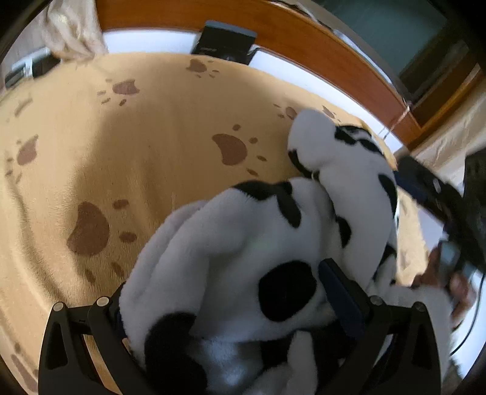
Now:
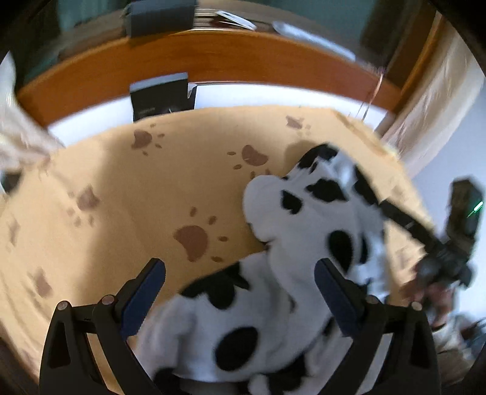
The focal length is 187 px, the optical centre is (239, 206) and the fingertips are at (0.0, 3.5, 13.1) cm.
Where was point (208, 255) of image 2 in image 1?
[244, 166]
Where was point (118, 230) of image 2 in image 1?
[152, 115]
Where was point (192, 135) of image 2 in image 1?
[244, 81]
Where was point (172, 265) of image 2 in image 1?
[205, 161]
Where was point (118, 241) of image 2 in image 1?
[147, 123]
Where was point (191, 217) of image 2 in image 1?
[233, 130]
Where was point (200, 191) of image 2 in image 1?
[245, 117]
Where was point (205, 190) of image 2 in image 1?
[251, 118]
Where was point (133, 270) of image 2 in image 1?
[155, 153]
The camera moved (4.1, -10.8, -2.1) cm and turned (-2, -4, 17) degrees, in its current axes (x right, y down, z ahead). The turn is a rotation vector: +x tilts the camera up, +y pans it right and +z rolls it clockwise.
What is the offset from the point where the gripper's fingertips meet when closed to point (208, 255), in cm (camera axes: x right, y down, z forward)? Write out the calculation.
Match in image 1: (244, 166)
Lens distortion: small
With the camera's turn undone = (244, 166) rotated by (2, 4, -17) degrees = (244, 157)
Shift in y = 157 - 255 = -98 px
Pixels from centre = 157 - 206 = -49 px
Depth = (focal length * move down - pixels from centre * move ahead) / shift = (187 * (-10.8) - (-49) * (-2.1)) / (-98) = (-2019.6 - 102.9) / (-98) = -2122.5 / (-98) = 21.7 cm
Right of the camera ≈ -3.7 cm
Down from the camera ≈ 5.8 cm
Offset = (right, down, depth) - fingertips = (-3.7, 5.8, 21.7) - (0.0, 3.5, 13.1) = (-3.7, 2.3, 8.6) cm
Between the fingers? no
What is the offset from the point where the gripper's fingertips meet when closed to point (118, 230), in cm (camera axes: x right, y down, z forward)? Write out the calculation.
Match in image 1: (152, 115)
Lens distortion: too large to triangulate
Estimated depth ≈ 20.2 cm
Right of the camera ≈ -15.5 cm
Down from the camera ≈ 3.1 cm
Offset = (right, down, depth) - fingertips = (-15.5, 3.1, 20.2) - (0.0, 3.5, 13.1) = (-15.5, -0.4, 7.1) cm
Between the fingers? no
